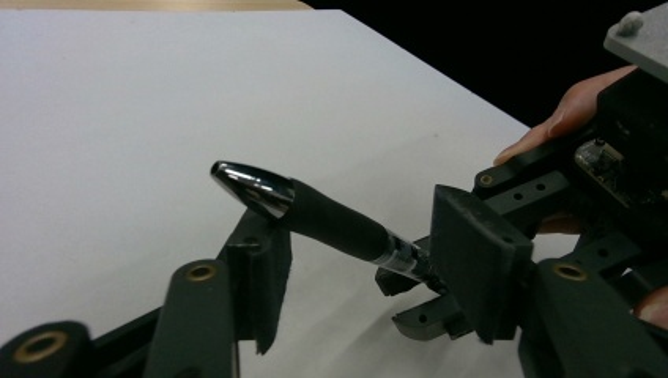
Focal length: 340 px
Determine whether the surface at (418, 333) is positioned at a distance of less than 20 centimetres from the camera.
=> yes
Which is nearer in depth, the surface at (200, 79) or the surface at (653, 170)?
=> the surface at (653, 170)
Camera distance of the surface at (81, 65)?
=> 25.0 centimetres
dist the surface at (200, 79) to the surface at (407, 216)?
=> 20.2 centimetres
Estimate, in the real 3D scene, the distance from the surface at (653, 170) to the surface at (511, 344).
=> 11.9 centimetres
Depth check: is the surface at (407, 216) in front of the surface at (205, 207) from the camera's point of view?
=> no
how far apart the surface at (418, 333) and the surface at (81, 65)
=> 28.9 centimetres
What's the depth to the surface at (511, 344)?
=> 19.4 centimetres
